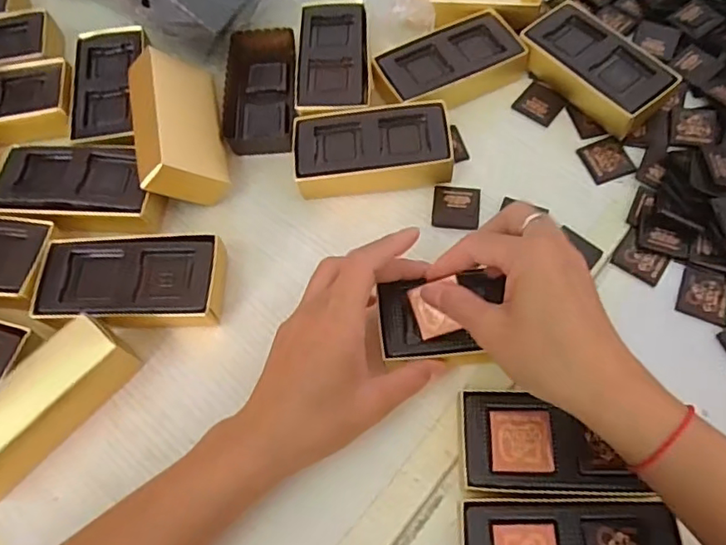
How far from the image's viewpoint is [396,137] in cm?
41.9

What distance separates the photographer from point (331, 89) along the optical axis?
0.444m

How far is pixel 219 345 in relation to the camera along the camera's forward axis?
15.43 inches

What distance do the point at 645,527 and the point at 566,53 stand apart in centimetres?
33.8

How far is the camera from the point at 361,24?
46.8 centimetres

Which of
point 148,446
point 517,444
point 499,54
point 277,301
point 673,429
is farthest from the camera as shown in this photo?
point 499,54

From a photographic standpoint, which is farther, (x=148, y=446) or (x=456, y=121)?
(x=456, y=121)

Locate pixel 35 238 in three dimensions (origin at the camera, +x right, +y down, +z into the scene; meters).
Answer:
(-0.221, -0.024, 0.396)

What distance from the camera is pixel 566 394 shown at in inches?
10.63

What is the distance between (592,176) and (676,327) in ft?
0.414

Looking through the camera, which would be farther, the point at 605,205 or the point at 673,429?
the point at 605,205

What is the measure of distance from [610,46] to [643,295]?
19.8 cm

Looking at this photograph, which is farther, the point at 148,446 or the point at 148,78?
the point at 148,78

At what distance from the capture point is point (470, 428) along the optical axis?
32.7cm

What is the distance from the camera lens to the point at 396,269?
348mm

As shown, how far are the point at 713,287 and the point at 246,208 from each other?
0.336m

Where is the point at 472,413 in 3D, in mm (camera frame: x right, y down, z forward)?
(63, 81, 331)

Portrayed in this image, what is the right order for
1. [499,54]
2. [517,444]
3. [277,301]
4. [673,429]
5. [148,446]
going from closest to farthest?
[673,429] → [517,444] → [148,446] → [277,301] → [499,54]

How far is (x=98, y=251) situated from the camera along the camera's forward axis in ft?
1.288

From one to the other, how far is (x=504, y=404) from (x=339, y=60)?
0.970 ft

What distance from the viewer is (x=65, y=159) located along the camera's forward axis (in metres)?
0.420

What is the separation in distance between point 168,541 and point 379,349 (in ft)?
0.484

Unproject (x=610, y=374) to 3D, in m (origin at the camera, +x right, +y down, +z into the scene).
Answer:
(0.115, 0.047, 0.263)
